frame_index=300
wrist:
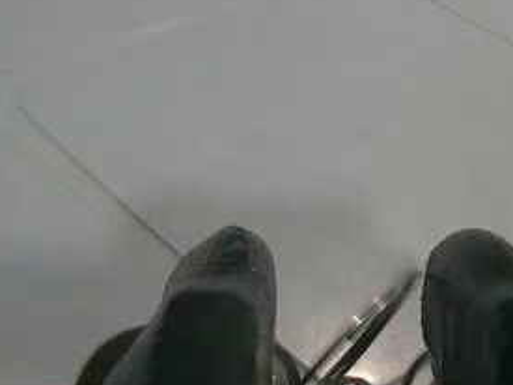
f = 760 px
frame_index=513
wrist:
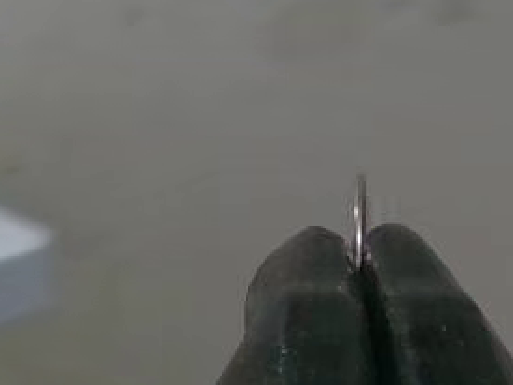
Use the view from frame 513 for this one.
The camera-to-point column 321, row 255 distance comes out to 0.086 m.
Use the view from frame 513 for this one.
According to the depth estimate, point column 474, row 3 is 0.453 m from the camera.
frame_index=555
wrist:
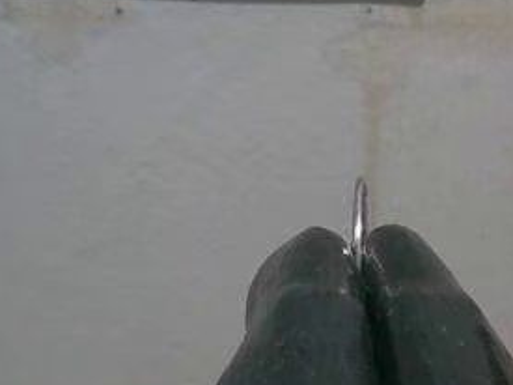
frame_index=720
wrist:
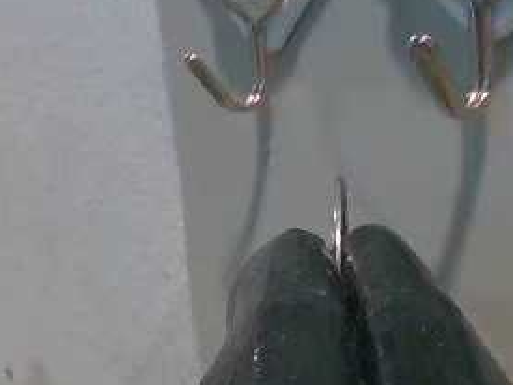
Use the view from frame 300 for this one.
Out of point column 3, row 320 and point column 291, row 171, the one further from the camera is point column 291, row 171.
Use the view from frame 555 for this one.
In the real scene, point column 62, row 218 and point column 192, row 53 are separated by 0.170 m, point to point.
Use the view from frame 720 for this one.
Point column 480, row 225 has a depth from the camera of 0.137 m.
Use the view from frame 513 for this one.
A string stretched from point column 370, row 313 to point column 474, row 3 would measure 0.413 m.
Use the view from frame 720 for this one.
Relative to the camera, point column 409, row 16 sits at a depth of 0.142 m.
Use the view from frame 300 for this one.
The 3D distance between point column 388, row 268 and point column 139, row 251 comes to 0.044 m.
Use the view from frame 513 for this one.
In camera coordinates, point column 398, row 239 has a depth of 0.091 m.
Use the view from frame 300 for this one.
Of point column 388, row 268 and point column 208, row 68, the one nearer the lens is point column 388, row 268.
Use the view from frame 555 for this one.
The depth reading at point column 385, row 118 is 0.510 m.
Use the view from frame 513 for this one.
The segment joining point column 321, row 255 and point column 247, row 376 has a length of 0.022 m.
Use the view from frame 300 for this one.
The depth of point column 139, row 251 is 0.134 m.
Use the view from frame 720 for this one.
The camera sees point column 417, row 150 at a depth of 0.147 m.
